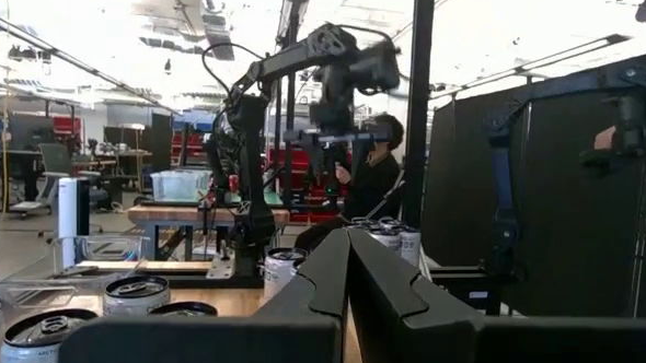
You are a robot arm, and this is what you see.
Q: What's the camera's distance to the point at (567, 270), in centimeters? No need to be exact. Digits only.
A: 213
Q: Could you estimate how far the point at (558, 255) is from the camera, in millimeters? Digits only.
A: 2191
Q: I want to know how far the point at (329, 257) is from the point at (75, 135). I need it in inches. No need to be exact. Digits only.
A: 221
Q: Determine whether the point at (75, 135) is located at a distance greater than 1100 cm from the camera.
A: No.
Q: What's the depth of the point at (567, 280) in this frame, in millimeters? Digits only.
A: 2130
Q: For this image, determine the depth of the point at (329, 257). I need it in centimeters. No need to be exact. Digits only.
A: 8
